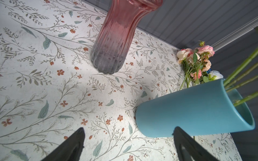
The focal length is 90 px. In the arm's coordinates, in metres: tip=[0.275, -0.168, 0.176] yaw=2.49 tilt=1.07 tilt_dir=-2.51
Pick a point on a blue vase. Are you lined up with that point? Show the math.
Blue vase: pixel (195, 110)
Spot straight below the gripper: (98, 134)
Error right in the image ≈ 0.109 m
Error up in the image ≈ 0.028 m
Image right, in the arm's axes = (cos(yaw), sin(yaw)) = (cos(2.49), sin(2.49)) = (-0.795, 0.606)
Image up, in the arm's axes = (-sin(yaw), cos(yaw)) = (-0.606, -0.795)
Move = error right · image right + error up · image up = 0.109 · (-0.795, 0.606) + 0.028 · (-0.606, -0.795) = (-0.104, 0.044) m
Goal = tip + move = (0.275, -0.168) + (-0.104, 0.044) = (0.171, -0.124) m
Length of the move = √((-0.104)² + 0.044²) = 0.113 m
Lined up (within 0.02 m)? 0.113 ≥ 0.02, so no
